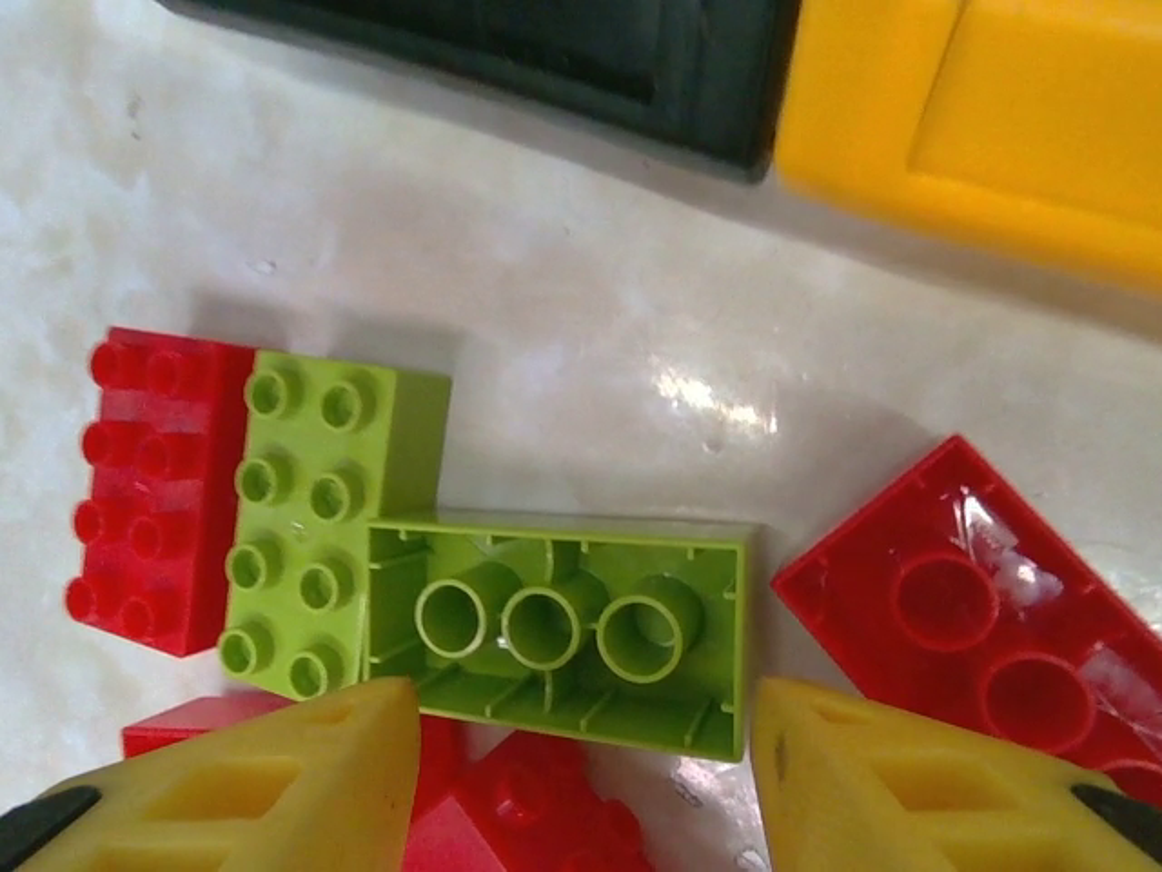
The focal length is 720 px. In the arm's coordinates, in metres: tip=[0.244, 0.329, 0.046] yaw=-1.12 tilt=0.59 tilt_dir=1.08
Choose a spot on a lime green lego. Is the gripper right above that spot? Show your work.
Lime green lego: at (600, 631)
Where the gripper would land: (622, 679)
Gap right in the picture ≈ -0.003 m
Gap up in the picture ≈ 0.007 m
Picture right, in the arm's axes = (cos(yaw), sin(yaw)) = (cos(-1.12), sin(-1.12)) = (0.436, -0.900)
Picture up, in the arm's axes = (-sin(yaw), cos(yaw)) = (0.900, 0.436)
Move = gap right · picture right + gap up · picture up = -0.003 · (0.436, -0.900) + 0.007 · (0.900, 0.436) = (0.005, 0.006) m
Goal = tip + move = (0.244, 0.329) + (0.005, 0.006) = (0.249, 0.335) m
Distance to move = √(0.005² + 0.006²) = 0.008 m
Lined up (within 0.02 m)? 0.008 < 0.02, so yes
